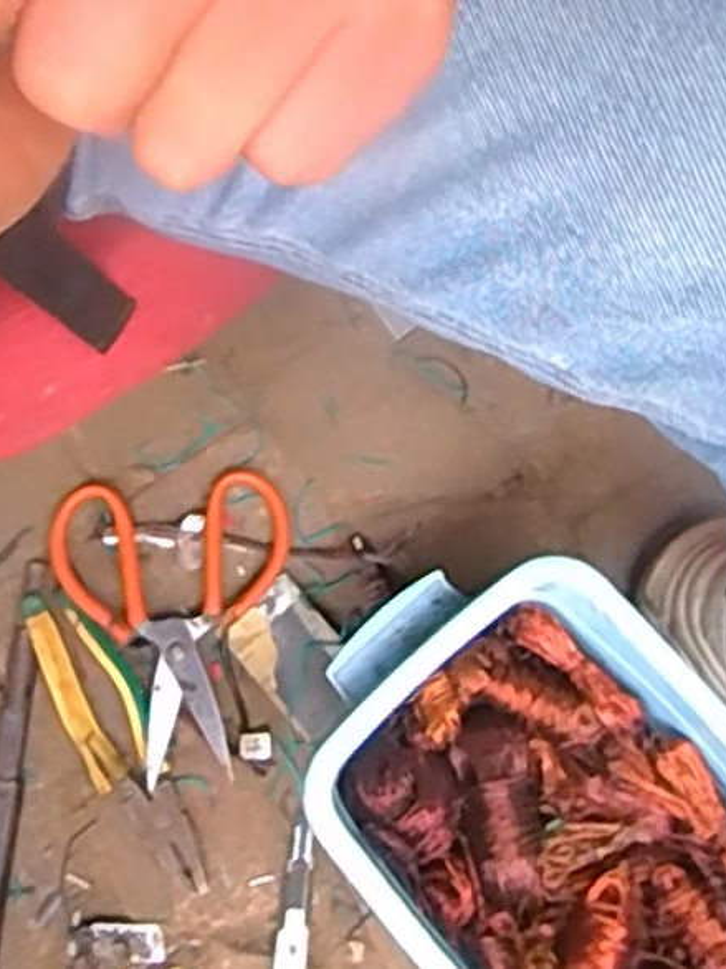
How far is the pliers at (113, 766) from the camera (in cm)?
68.3
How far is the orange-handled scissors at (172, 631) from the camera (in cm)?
70.2
